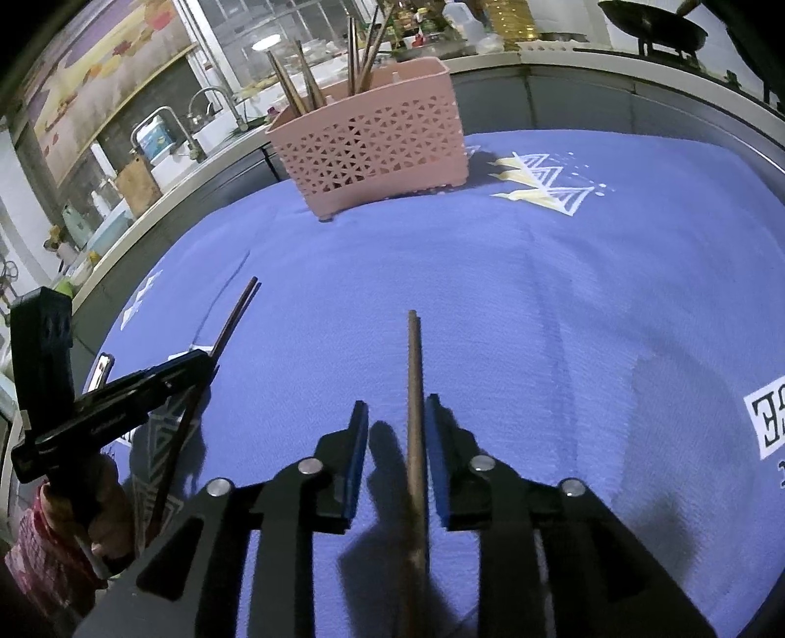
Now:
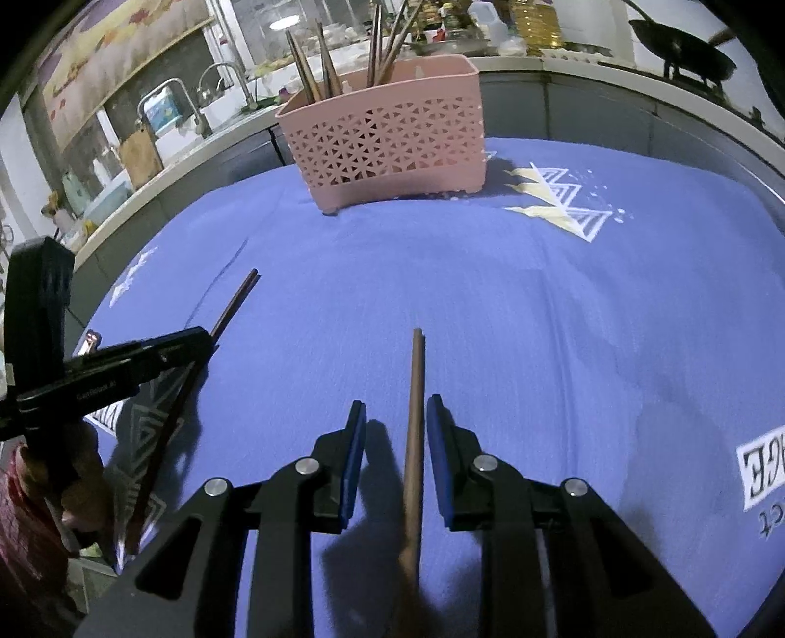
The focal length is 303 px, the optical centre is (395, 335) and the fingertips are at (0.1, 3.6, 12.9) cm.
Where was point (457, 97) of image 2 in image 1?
[431, 97]
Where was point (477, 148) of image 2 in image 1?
[457, 143]
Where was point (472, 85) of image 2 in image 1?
[444, 83]
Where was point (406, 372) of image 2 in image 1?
[404, 366]
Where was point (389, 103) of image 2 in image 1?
[369, 110]
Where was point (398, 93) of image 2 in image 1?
[376, 98]
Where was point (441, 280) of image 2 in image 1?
[432, 270]
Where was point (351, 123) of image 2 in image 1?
[336, 132]
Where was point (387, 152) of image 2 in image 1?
[373, 155]
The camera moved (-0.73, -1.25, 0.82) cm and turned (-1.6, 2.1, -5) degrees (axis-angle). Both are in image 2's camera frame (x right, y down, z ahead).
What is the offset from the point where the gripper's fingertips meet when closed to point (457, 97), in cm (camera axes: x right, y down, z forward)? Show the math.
Match in image 1: (431, 97)
Lens distortion: noticeable, but triangulation still works here
With the camera's turn undone = (431, 97) rotated by (1.6, -2.1, 5) degrees = (442, 88)
Shift in x = 442 − 457 = -15 px
Pixels from centre = 442 − 395 = 47 px
Depth = (focal length × move right − pixels from centre × move ahead) ÷ shift = (303 × (-0.73) − 47 × 0.82) ÷ (-15) = (-221.19 − 38.54) ÷ (-15) = -259.73 ÷ (-15) = 17.3 cm
Right of the camera ≈ 4.7 cm
Down from the camera ≈ -18.0 cm
From the fingertips = (right, down, depth) − fingertips = (4.7, -18.0, 17.3) − (0.1, 3.6, 12.9) = (4.6, -21.6, 4.4) cm
Is that point where the fingertips would close? no
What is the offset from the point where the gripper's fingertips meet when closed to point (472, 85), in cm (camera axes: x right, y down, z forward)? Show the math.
Match in image 1: (444, 83)
Lens distortion: too large to triangulate
Depth ≈ 15.6 cm
Right of the camera ≈ 5.6 cm
Down from the camera ≈ -17.9 cm
From the fingertips = (right, down, depth) − fingertips = (5.6, -17.9, 15.6) − (0.1, 3.6, 12.9) = (5.5, -21.5, 2.7) cm
Is that point where the fingertips would close? no
